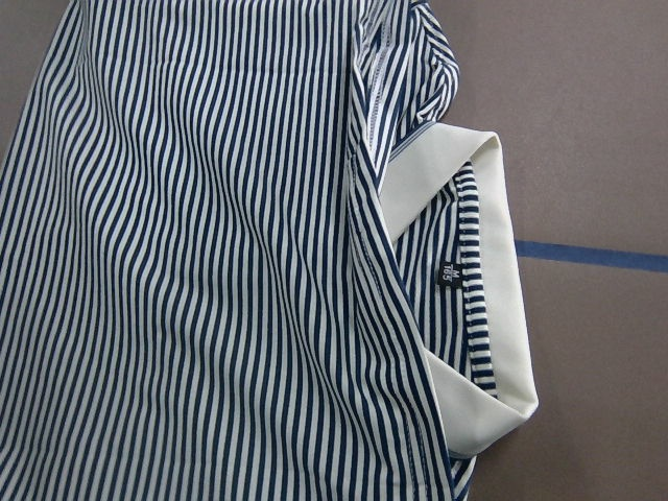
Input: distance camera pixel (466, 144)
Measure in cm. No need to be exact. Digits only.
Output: 29
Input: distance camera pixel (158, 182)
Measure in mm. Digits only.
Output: 313
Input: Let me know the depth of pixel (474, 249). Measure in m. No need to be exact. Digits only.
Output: 0.28
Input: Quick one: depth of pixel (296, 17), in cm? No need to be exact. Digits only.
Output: 34
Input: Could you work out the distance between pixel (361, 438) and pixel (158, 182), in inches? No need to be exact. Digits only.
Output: 8
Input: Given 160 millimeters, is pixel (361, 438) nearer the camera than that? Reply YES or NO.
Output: NO
